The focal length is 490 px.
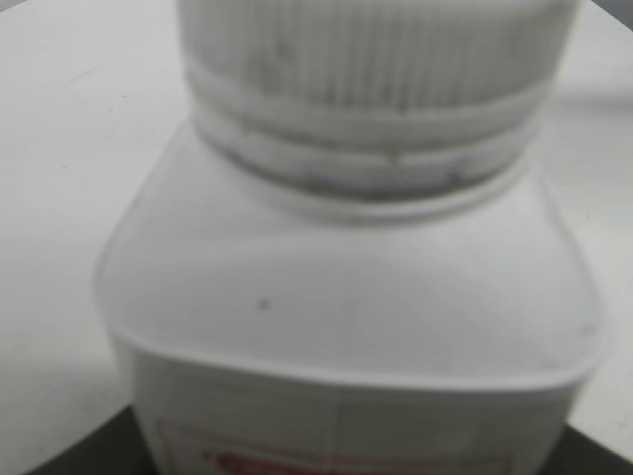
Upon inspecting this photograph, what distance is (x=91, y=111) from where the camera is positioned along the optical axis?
0.913 feet

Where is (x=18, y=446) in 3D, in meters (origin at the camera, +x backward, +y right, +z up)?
(-0.126, -0.077, -0.058)

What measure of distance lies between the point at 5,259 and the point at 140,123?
0.111 metres

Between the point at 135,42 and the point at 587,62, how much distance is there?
326 mm

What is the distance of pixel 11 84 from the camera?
0.307m

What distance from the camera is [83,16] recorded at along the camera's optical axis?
41.4 centimetres

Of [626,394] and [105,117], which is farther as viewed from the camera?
[105,117]

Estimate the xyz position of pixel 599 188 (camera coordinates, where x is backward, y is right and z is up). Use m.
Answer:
(-0.222, 0.128, 0.015)

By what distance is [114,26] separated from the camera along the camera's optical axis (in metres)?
0.394

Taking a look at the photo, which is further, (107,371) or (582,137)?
(582,137)

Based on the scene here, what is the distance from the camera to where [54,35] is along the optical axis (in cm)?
37.8

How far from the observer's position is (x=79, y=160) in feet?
0.777

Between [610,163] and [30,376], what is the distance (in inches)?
10.09

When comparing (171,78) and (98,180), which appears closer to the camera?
(98,180)

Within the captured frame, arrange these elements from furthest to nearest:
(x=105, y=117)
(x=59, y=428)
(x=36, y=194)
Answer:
(x=105, y=117) → (x=36, y=194) → (x=59, y=428)

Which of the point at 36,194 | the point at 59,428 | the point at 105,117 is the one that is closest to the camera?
the point at 59,428

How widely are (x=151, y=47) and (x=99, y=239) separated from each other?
216 millimetres

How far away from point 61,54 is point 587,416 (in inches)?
14.61

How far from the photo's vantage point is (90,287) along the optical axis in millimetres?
171

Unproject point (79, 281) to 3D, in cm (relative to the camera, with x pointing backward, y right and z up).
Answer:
(-17.3, -8.4, -2.1)

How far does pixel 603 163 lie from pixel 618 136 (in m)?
0.034

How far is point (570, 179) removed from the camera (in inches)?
8.95

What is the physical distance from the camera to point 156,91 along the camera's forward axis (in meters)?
0.300
